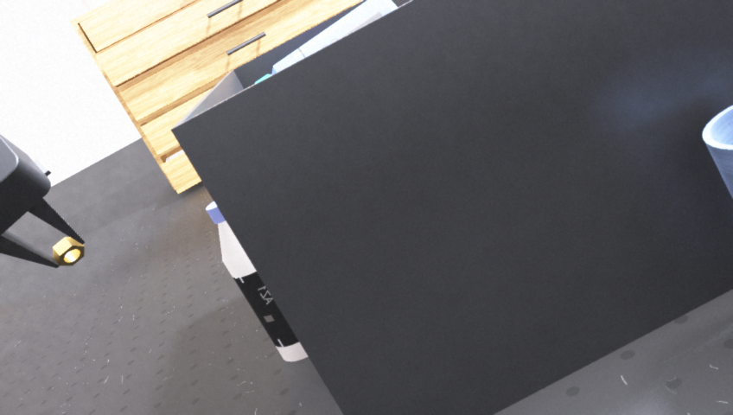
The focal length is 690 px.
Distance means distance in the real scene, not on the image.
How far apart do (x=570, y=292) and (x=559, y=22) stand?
141 mm

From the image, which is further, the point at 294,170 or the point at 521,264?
the point at 521,264

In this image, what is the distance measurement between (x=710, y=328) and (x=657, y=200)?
7.3 centimetres

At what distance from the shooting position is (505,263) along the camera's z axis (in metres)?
0.363

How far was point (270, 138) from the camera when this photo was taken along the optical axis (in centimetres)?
33.1

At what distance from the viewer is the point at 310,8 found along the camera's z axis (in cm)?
166.5

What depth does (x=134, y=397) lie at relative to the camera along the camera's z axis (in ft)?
2.161

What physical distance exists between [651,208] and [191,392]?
0.420m

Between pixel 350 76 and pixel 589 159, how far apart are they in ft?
0.426

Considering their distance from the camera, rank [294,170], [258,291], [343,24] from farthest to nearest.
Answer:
[258,291], [343,24], [294,170]

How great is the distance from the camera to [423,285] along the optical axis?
36.1 centimetres

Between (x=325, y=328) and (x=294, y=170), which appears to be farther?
(x=325, y=328)

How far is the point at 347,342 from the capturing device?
1.194 feet

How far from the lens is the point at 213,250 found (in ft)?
3.332

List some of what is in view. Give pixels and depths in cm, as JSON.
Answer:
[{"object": "nut", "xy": [68, 252], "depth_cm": 67.9}]

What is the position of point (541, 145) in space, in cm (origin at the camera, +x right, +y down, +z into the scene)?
(8.8, -3.1, 34.9)

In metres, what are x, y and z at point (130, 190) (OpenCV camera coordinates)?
(-0.761, -0.054, 2.222)

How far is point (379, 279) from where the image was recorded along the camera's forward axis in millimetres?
357
